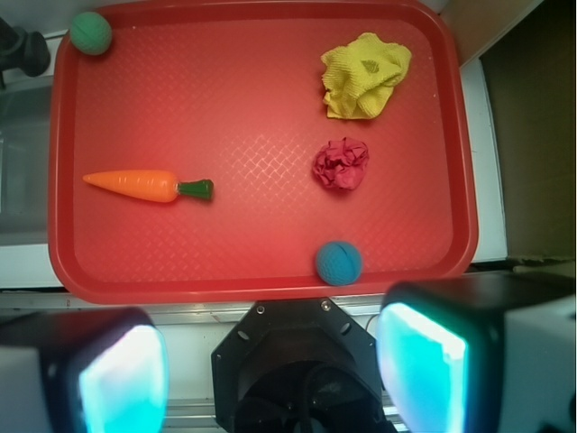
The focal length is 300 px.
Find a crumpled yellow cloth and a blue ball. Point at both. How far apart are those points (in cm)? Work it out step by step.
Crumpled yellow cloth: pixel (362, 74), depth ~ 26.2 cm
Blue ball: pixel (339, 262), depth ~ 26.0 cm
Difference in the image plane ~ 16.9 cm
Depth difference = 26.2 - 26.0 = 0.2 cm
Straight-line distance = sqrt(difference in the image plane**2 + depth difference**2) = sqrt(16.9**2 + 0.2**2) = 16.9 cm
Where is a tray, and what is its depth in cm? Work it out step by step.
Pixel: (252, 279)
Opposite edges: (50, 155), (468, 140)
Apparent size = sqrt((468 - 50)**2 + (155 - 140)**2) = 418 px
True size ~ 40.4 cm
Depth = focal length * true size / apparent size = 300 * 40.4 / 418 = 29.0 cm
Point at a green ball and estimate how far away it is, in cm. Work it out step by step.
Pixel: (90, 33)
Opposite edges: (69, 33), (112, 33)
Apparent size = 112 - 69 = 43 px
True size ~ 3.9 cm
Depth = focal length * true size / apparent size = 300 * 3.9 / 43 = 27.2 cm
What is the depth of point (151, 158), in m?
0.283
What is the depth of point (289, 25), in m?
0.293
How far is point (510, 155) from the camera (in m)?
0.281
